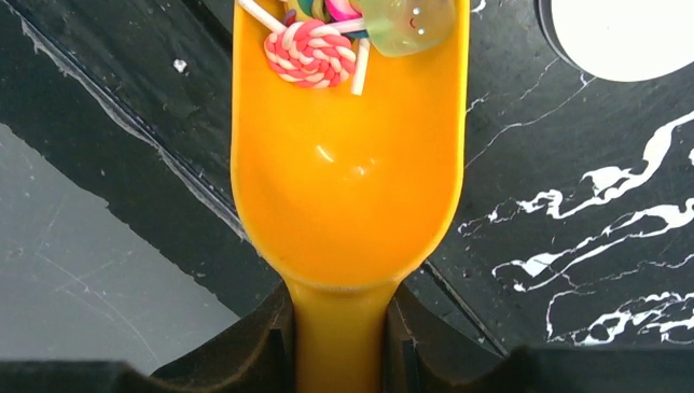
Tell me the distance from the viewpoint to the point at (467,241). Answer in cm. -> 26.9
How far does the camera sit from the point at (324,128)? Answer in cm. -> 13.5
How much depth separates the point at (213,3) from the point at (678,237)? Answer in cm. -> 4.2
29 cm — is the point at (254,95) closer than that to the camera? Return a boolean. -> true
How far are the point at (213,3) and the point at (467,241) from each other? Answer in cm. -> 18.0
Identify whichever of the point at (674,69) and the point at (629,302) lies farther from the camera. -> point at (629,302)
